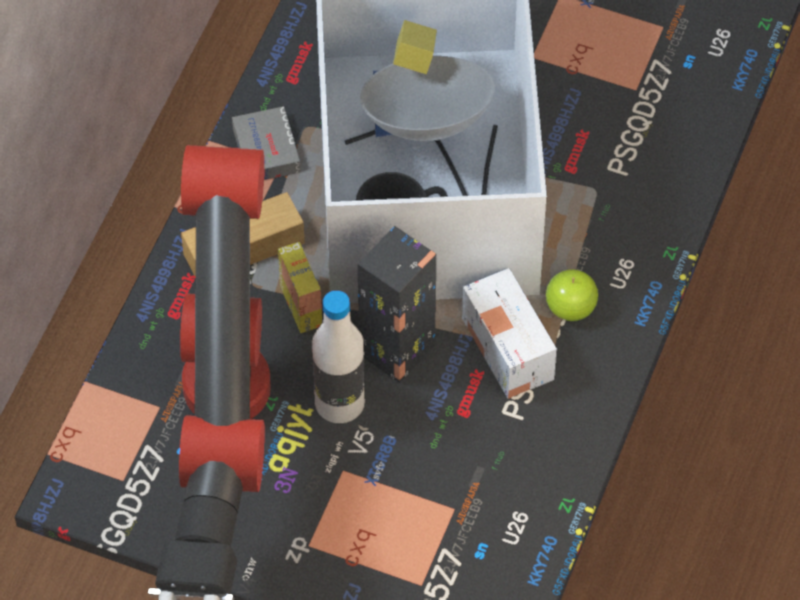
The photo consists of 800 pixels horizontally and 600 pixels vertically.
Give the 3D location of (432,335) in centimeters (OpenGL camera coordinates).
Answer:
(4.0, -4.3, -386.9)

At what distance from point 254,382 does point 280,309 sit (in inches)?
5.23

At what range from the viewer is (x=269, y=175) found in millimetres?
4021

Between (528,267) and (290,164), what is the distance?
1.146 feet

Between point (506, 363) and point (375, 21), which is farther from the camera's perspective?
point (375, 21)

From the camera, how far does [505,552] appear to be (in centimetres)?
374.9

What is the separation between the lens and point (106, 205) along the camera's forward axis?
4.731m

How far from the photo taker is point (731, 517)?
14.677ft

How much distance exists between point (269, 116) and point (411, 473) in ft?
1.758

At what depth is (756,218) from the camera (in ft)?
15.550

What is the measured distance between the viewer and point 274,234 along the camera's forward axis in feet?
12.886

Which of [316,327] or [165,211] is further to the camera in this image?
[165,211]

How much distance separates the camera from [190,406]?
3.838 metres

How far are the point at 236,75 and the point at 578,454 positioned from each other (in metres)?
1.275

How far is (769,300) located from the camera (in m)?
4.663

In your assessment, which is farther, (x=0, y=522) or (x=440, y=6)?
(x=0, y=522)

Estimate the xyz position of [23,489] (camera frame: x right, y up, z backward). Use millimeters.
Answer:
(-534, -269, -4498)
